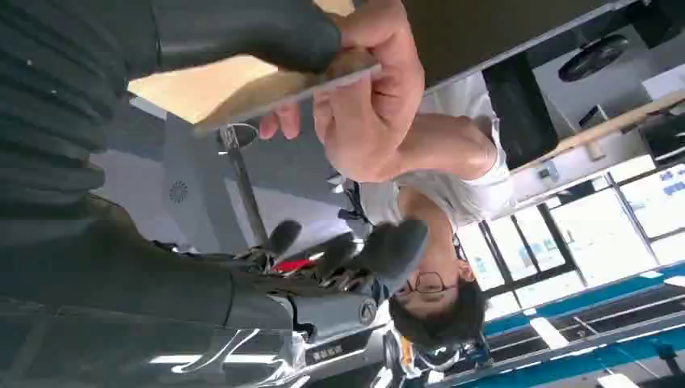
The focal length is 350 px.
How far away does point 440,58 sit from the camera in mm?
239

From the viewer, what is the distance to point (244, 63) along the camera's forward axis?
1.656ft

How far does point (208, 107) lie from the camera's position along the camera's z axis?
56.8 cm

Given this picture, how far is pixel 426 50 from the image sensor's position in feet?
0.807

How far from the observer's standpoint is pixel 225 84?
0.532 metres

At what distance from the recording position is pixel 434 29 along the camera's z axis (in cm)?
25.0

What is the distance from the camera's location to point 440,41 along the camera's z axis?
9.62 inches
